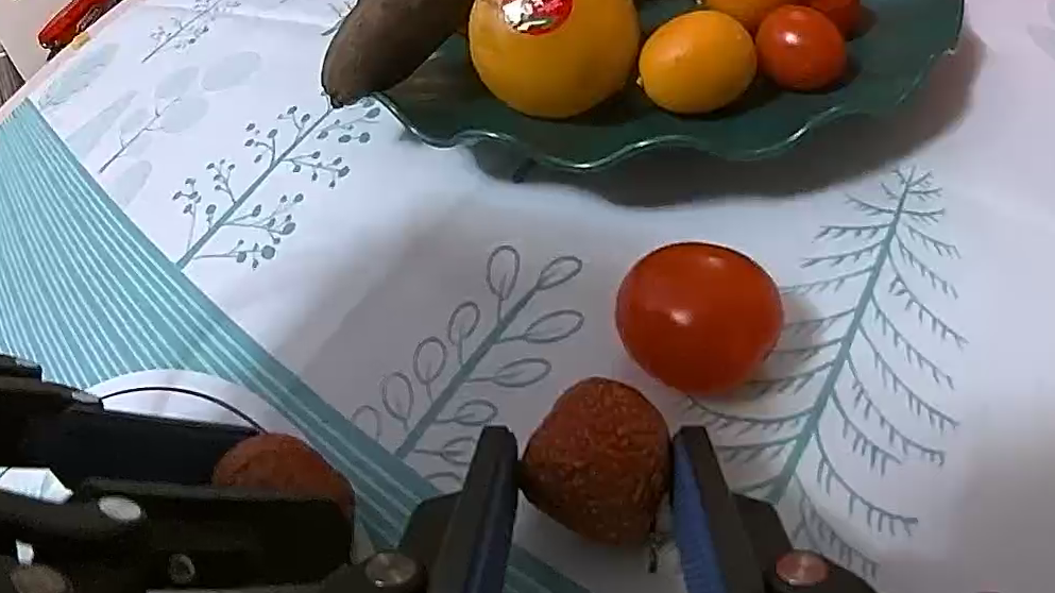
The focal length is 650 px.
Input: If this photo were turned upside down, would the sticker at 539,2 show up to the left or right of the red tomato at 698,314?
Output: Right.
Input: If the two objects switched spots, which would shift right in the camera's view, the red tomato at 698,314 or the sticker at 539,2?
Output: The sticker.
